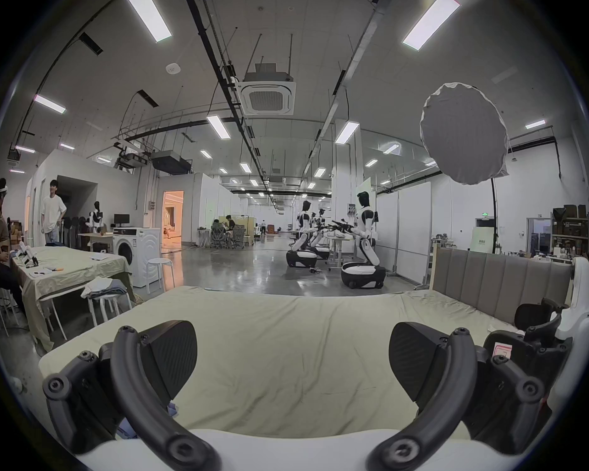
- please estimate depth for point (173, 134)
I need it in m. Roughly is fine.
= 6.0
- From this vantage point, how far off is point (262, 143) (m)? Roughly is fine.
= 7.9
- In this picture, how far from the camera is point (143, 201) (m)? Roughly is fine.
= 5.6
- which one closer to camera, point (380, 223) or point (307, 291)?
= point (307, 291)
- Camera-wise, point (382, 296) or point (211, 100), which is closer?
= point (382, 296)
